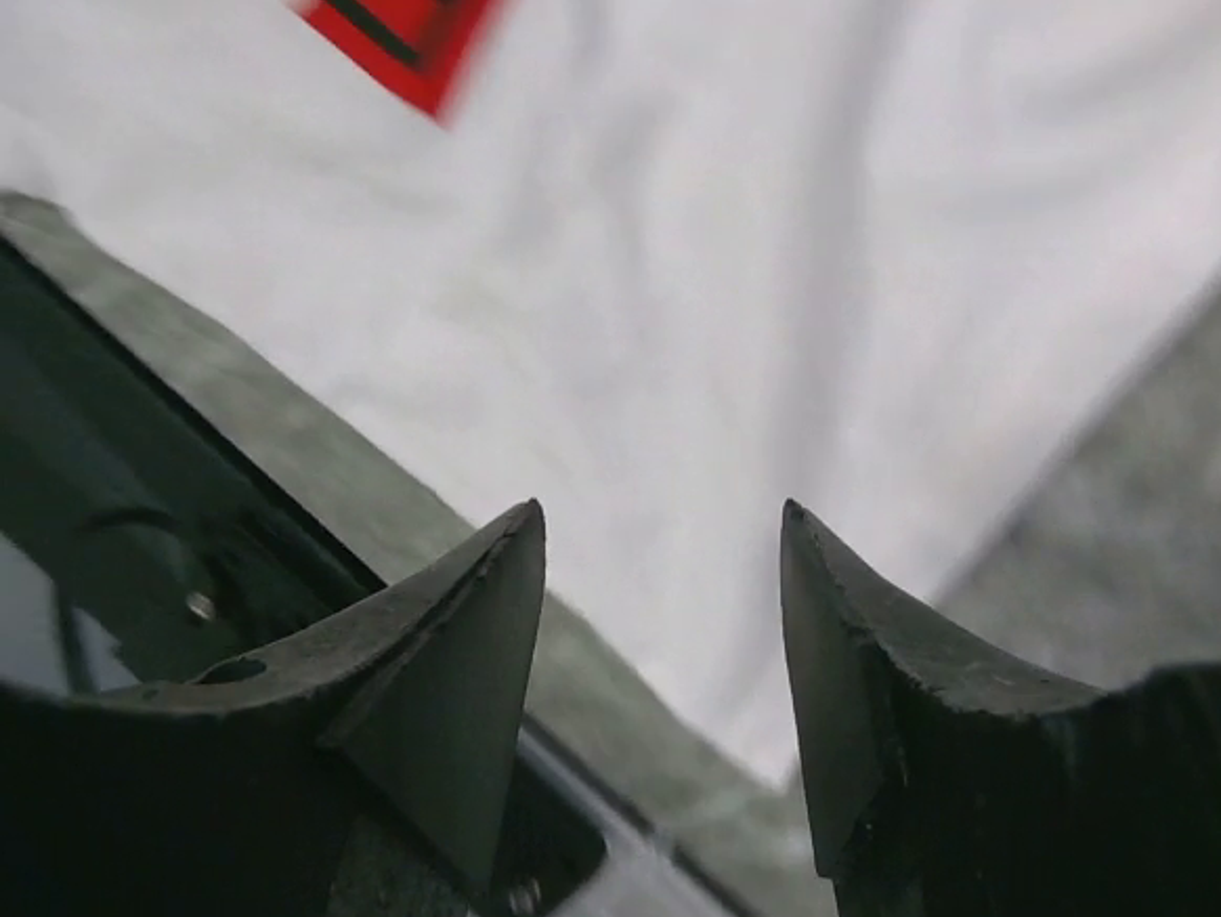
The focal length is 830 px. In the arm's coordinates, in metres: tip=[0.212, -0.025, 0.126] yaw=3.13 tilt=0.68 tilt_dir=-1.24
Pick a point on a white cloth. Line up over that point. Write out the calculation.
White cloth: pixel (823, 217)
Going straight down, the gripper lands at: (774, 397)
Gap right in the picture ≈ 0.013 m
Gap up in the picture ≈ 0.055 m
Picture right, in the arm's axes = (cos(yaw), sin(yaw)) = (cos(3.13), sin(3.13)) = (-1.000, 0.012)
Picture up, in the arm's axes = (-sin(yaw), cos(yaw)) = (-0.012, -1.000)
Move = gap right * picture right + gap up * picture up = 0.013 * (-1.000, 0.012) + 0.055 * (-0.012, -1.000) = (-0.014, -0.055) m
New position = tip + move = (0.212, -0.025) + (-0.014, -0.055) = (0.198, -0.080) m
Length of the move = sqrt((-0.014)^2 + (-0.055)^2) = 0.057 m
Lined up to begin with (within 0.02 m)? 0.057 >= 0.02, so no
